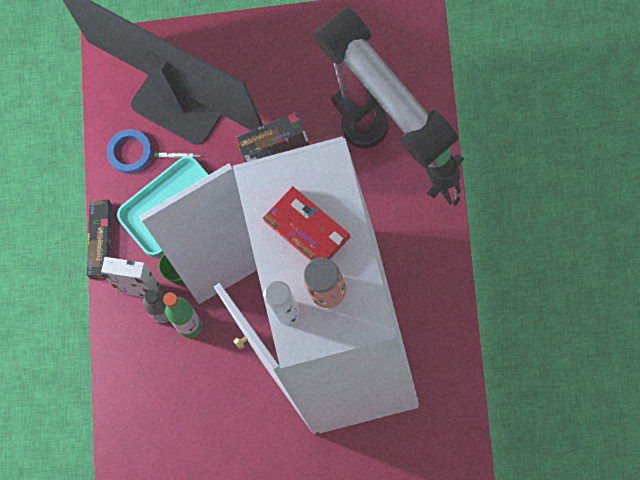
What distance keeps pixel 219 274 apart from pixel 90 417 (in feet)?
3.687

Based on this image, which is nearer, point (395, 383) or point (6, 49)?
point (395, 383)

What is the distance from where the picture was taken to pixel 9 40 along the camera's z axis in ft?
18.085

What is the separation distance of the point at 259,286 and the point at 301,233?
679 millimetres

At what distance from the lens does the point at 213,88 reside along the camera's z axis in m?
4.141

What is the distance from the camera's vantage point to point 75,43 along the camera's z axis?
548.0 cm

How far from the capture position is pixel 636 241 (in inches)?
199.34

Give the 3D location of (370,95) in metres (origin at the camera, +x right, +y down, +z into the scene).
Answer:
(0.117, -0.334, 4.132)

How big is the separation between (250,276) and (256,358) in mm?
202

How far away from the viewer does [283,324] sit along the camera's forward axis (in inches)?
140.24

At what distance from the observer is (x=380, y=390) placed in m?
3.882

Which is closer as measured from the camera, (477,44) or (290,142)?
(290,142)

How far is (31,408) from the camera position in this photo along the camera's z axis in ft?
16.850

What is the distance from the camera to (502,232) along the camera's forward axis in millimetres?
5121

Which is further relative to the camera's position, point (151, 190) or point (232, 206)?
point (151, 190)

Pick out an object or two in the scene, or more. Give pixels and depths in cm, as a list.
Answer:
- bottle [182, 316]: 408.7 cm
- monitor [174, 79]: 424.3 cm

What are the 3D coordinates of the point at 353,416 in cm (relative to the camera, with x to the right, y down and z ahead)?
(7.6, 39.9, 404.4)

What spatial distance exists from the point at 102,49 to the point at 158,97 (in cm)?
18.0
